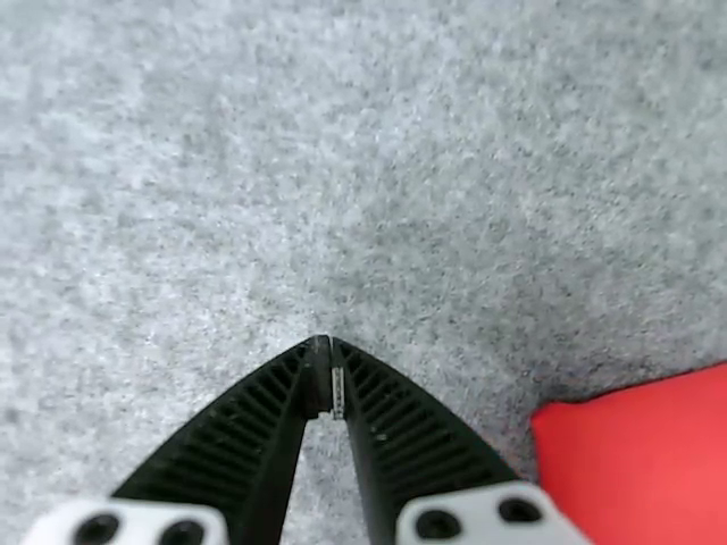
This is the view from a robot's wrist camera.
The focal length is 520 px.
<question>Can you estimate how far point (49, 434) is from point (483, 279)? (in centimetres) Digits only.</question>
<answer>11.3</answer>
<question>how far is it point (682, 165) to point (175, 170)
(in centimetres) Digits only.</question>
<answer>10.9</answer>
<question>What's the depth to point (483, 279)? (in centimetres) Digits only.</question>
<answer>12.0</answer>
